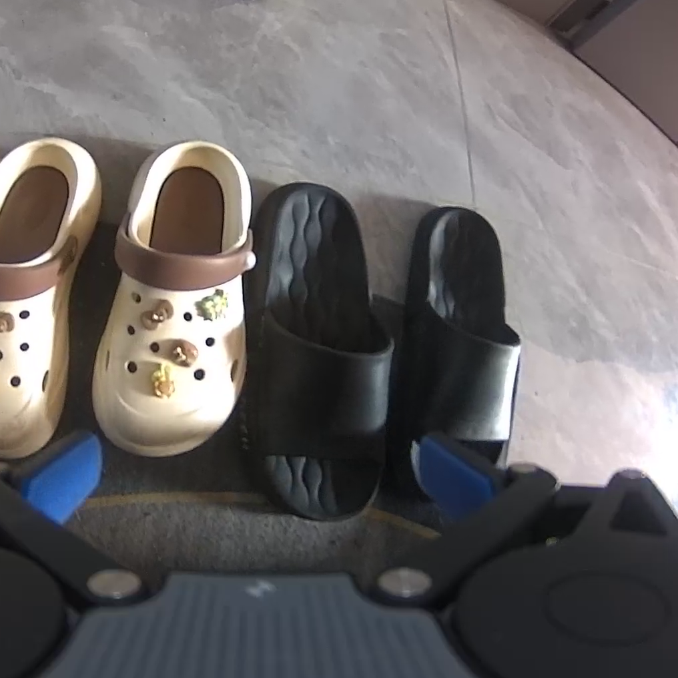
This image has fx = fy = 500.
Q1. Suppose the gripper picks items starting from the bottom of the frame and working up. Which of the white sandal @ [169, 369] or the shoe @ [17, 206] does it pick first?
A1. the white sandal

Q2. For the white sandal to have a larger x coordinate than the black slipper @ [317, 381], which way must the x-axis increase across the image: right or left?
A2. left

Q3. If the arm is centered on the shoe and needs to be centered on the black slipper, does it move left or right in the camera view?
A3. right

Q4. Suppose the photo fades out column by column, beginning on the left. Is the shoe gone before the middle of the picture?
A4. yes

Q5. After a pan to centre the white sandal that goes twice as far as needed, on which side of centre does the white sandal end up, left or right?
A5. right

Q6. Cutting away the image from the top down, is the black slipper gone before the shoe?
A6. no

